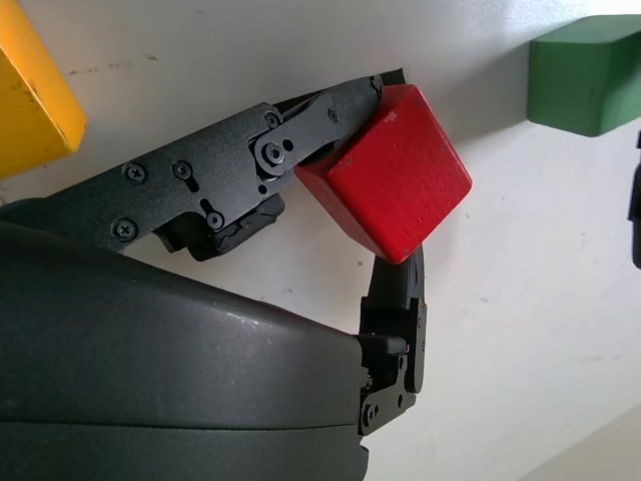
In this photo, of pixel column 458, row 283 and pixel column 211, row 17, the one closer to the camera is pixel column 211, row 17.
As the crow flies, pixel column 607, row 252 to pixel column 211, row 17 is 14.4 in.
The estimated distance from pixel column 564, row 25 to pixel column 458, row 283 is 6.9 in.
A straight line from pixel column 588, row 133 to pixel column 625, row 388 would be 18.3 in long.
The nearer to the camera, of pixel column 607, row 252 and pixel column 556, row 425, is pixel column 607, row 252.
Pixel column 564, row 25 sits 8.7 in from the camera.
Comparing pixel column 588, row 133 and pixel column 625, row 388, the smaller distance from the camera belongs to pixel column 588, row 133.
